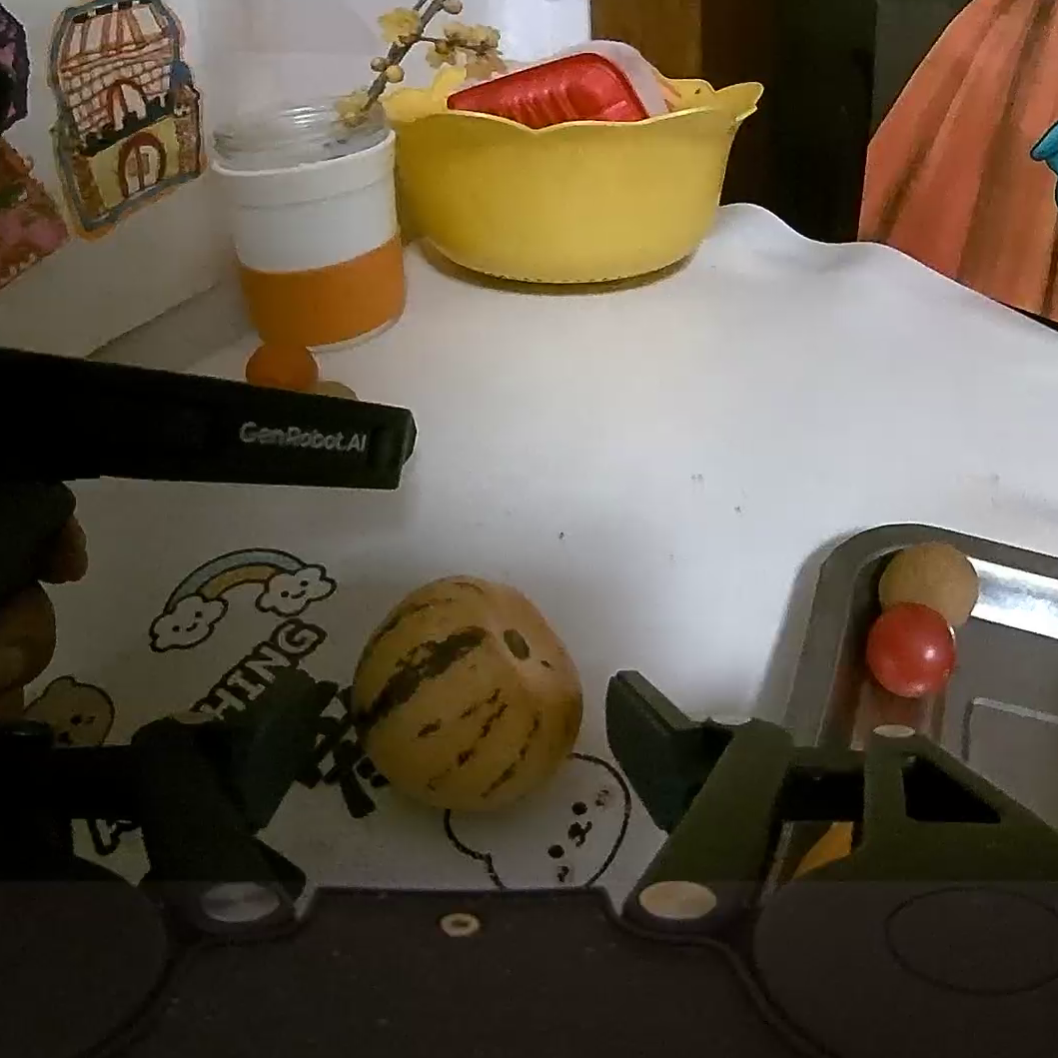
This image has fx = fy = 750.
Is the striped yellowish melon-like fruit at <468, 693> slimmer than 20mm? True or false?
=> False.
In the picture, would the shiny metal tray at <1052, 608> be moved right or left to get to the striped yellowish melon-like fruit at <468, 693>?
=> left
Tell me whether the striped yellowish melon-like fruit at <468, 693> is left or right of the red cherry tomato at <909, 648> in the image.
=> left
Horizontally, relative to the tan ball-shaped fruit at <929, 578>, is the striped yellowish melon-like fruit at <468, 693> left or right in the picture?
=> left
